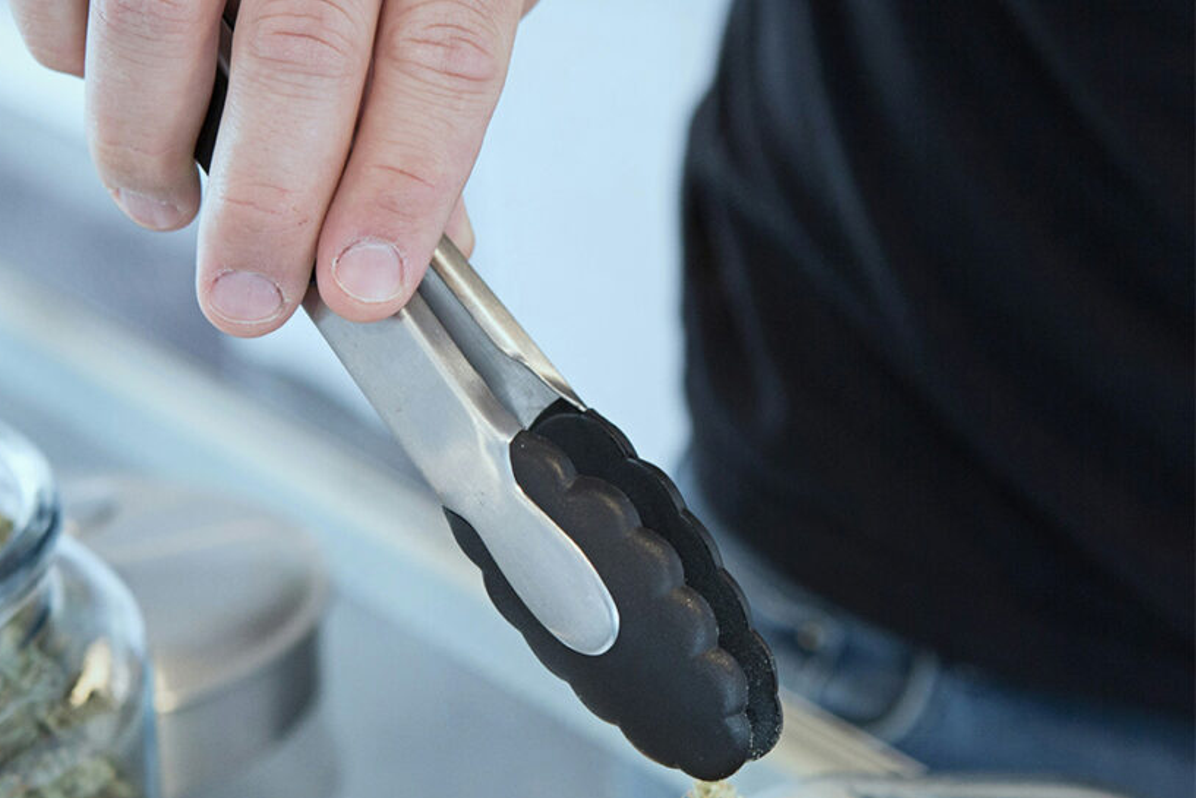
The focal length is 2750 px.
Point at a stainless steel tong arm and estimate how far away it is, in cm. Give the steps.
Pixel: (472, 461)
Opposite edges: (314, 284), (608, 647)
Apparent size = √((608 - 314)² + (647 - 284)²) = 467 px
Real size ≈ 6.7 cm
Depth = focal length · real size / apparent size = 2750 · 6.7 / 467 = 39.5 cm
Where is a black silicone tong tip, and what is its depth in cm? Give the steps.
Pixel: (656, 593)
Opposite edges: (540, 419), (738, 767)
Apparent size = √((738 - 540)² + (767 - 419)²) = 400 px
Real size ≈ 5.6 cm
Depth = focal length · real size / apparent size = 2750 · 5.6 / 400 = 38.5 cm
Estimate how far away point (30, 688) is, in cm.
48.5
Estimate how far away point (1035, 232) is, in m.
0.676
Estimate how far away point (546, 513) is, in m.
0.385
